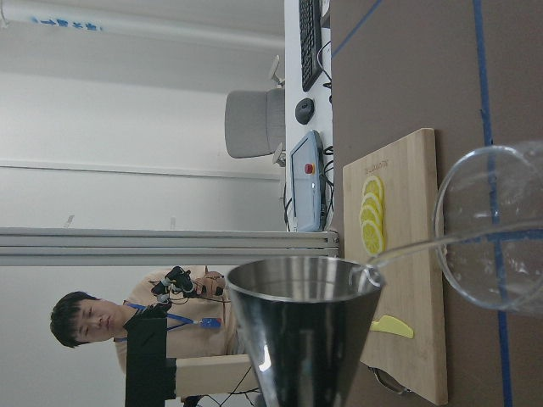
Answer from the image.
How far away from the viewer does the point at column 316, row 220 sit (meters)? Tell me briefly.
The camera is separated from the point at column 316, row 220 by 1.096 meters.

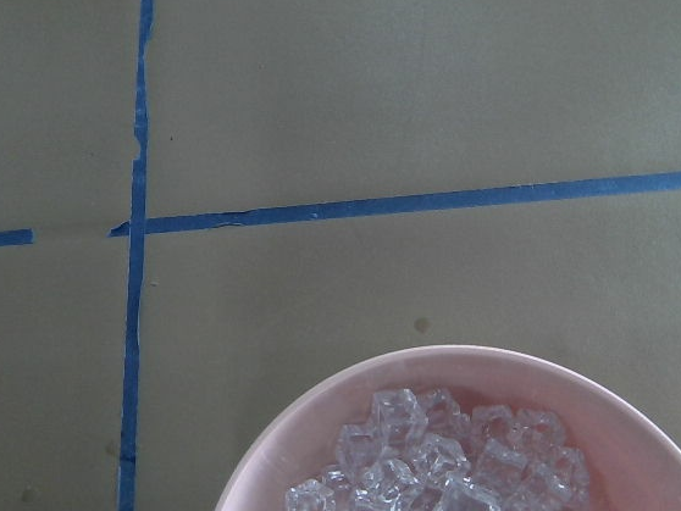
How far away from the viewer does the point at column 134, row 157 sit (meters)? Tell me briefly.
The camera is separated from the point at column 134, row 157 by 0.369 meters.

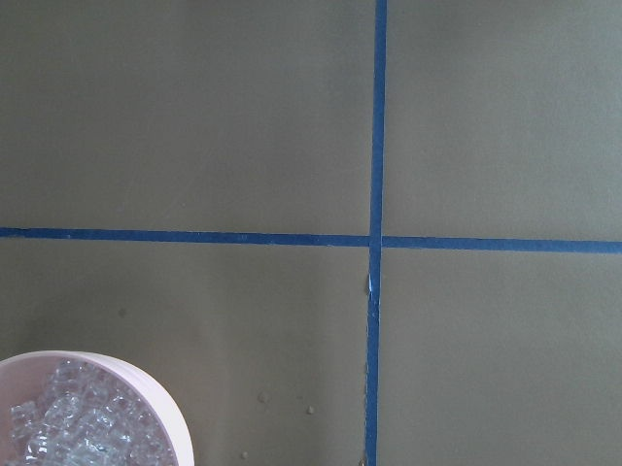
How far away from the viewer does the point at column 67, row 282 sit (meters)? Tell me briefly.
The camera is separated from the point at column 67, row 282 by 0.426 meters.

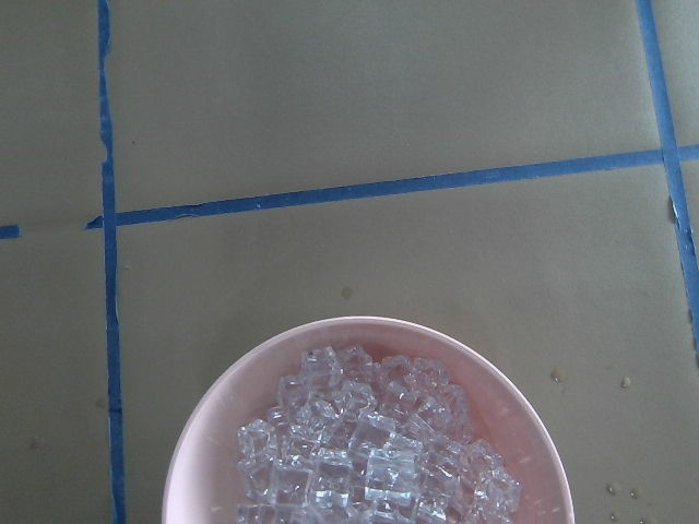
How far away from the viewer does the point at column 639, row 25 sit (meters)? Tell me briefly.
The camera is separated from the point at column 639, row 25 by 0.361 meters.

